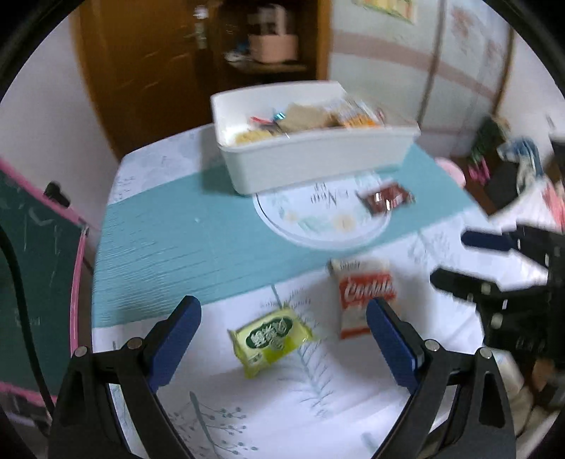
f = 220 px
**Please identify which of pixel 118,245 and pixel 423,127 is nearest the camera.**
pixel 118,245

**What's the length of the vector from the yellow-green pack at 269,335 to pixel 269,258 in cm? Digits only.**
9

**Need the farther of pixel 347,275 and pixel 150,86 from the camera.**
pixel 150,86

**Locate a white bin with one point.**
318,165

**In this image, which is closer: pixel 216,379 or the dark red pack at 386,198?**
pixel 216,379

